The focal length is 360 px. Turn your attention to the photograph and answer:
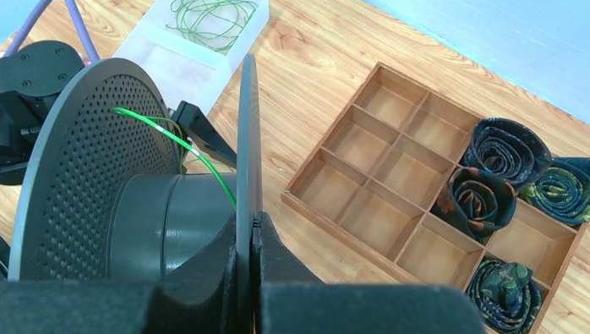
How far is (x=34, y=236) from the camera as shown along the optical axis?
10.3 cm

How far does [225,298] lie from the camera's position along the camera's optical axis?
0.225 ft

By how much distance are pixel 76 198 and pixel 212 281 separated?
0.079 meters

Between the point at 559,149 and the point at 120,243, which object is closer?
the point at 120,243

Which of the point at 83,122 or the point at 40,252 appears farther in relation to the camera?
the point at 83,122

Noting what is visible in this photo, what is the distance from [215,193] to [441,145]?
0.493 metres

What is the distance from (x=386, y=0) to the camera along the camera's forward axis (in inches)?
25.75

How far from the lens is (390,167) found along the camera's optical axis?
0.564 metres

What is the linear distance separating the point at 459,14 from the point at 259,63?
1.068 feet

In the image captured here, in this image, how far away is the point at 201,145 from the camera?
35.6cm

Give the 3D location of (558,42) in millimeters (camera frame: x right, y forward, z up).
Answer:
(361, 528, 171)

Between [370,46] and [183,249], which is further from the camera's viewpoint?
[370,46]

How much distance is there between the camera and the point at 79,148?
0.127 metres

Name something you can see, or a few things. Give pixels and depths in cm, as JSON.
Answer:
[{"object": "wooden divider box", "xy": [373, 170], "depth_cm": 56.2}]

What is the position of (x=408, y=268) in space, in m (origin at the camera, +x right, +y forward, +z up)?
(0.156, 0.511, -0.140)

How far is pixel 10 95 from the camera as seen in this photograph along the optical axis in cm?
26.8

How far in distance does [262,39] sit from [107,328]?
66.7cm

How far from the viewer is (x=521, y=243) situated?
20.68 inches
